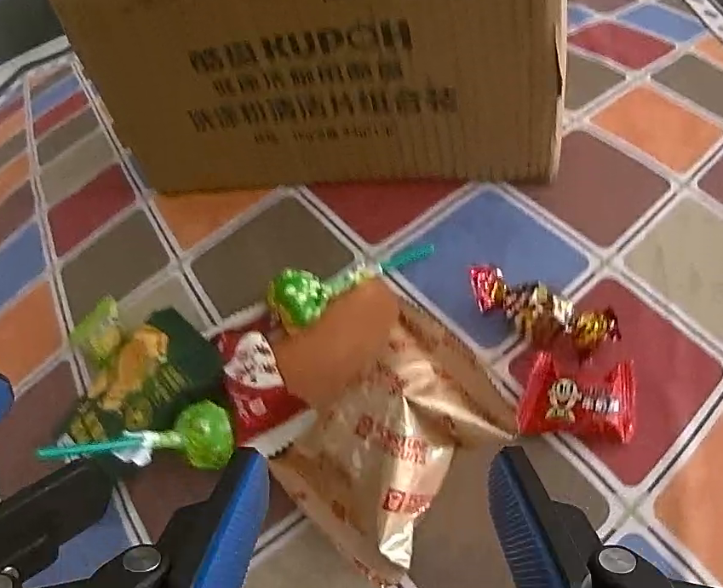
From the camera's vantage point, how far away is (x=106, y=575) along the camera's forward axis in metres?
0.068

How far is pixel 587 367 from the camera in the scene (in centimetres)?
18.3

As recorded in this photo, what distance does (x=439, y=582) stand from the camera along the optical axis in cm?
15.1

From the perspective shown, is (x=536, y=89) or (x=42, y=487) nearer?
(x=42, y=487)

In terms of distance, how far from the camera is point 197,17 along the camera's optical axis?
0.198 m

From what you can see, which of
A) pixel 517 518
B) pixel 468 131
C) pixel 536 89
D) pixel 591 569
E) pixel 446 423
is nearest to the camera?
pixel 591 569

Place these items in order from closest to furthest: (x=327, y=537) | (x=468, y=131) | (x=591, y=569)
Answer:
(x=591, y=569), (x=327, y=537), (x=468, y=131)

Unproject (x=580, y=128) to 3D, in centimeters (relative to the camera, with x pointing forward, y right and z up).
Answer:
(27.1, 12.3, 9.5)

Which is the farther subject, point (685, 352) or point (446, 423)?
point (685, 352)

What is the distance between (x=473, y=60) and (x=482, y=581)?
19.5 centimetres

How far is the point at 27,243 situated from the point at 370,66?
0.275 metres

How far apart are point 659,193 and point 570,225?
5.6cm

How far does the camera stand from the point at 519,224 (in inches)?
9.25

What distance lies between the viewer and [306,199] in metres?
0.275

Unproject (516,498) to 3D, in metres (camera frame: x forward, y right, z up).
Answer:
(0.094, 0.030, -0.040)

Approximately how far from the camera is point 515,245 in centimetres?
22.8

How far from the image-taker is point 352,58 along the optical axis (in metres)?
0.207

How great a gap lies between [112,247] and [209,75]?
0.127 m

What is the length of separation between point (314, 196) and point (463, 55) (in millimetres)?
113

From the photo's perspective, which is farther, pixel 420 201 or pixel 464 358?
pixel 420 201

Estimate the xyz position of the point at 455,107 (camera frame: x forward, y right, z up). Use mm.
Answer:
(219, 41, 82)

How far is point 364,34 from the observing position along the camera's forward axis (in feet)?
0.643

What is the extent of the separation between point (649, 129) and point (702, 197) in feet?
0.195
